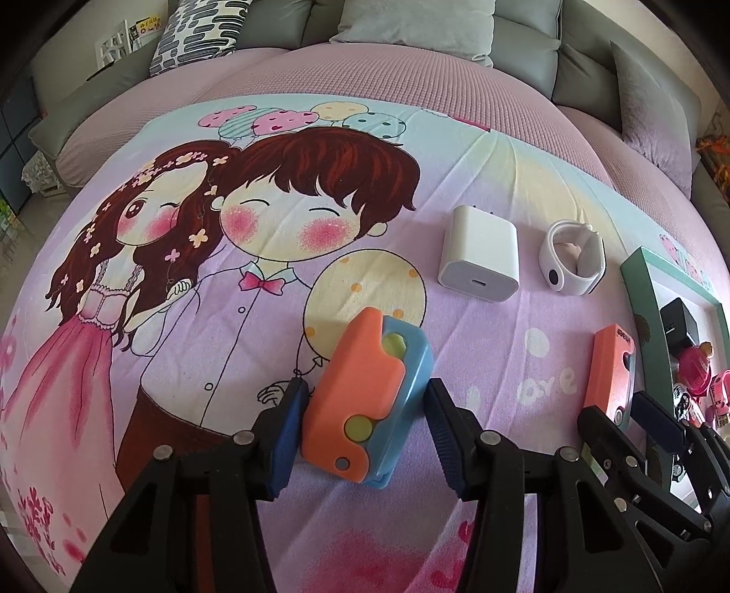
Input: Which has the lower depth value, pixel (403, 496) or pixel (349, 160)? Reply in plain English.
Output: Pixel (403, 496) is closest.
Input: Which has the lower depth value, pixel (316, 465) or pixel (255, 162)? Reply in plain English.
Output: Pixel (316, 465) is closest.
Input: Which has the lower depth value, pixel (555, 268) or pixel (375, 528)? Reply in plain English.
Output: Pixel (375, 528) is closest.
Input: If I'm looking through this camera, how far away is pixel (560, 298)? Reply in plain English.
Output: 151 mm, roughly.
